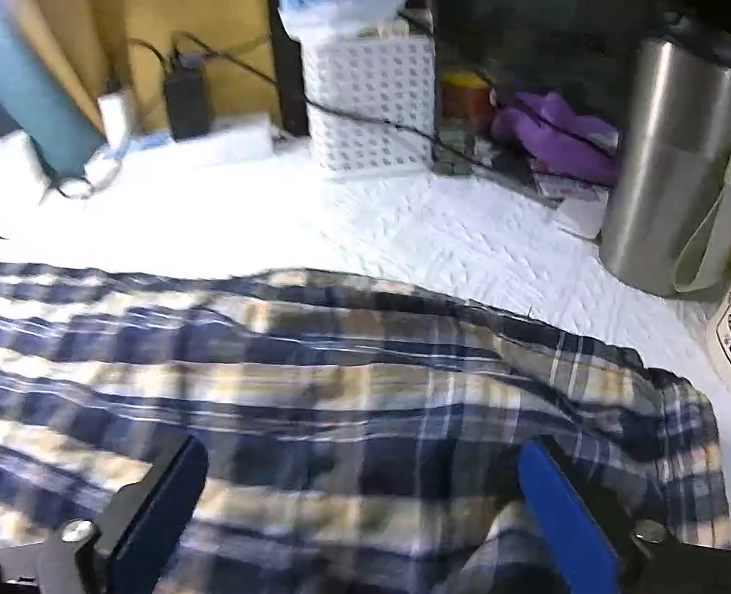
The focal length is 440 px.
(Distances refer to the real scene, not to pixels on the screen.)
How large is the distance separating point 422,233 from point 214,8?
0.280 metres

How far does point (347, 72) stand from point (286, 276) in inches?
7.18

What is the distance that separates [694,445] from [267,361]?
0.153 metres

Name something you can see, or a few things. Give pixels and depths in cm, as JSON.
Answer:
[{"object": "steel tumbler", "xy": [673, 156], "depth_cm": 17.9}]

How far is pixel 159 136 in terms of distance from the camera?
0.385 m

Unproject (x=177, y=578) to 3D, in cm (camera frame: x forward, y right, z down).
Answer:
(11.7, -6.5, 9.6)

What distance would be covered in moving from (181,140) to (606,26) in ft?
1.446

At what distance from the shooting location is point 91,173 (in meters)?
0.356

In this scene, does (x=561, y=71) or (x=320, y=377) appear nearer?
(x=320, y=377)

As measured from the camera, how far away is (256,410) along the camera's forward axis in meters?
0.142

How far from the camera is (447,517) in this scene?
0.365 feet

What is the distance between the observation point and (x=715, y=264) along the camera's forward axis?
0.183 metres

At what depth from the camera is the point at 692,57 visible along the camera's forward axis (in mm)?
141

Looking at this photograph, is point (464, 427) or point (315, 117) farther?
point (315, 117)

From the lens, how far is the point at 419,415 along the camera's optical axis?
12.6 cm

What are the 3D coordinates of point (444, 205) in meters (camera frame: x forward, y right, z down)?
(0.309, 0.057, -0.067)

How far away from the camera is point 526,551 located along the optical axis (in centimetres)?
10.3

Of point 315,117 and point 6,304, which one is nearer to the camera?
point 6,304
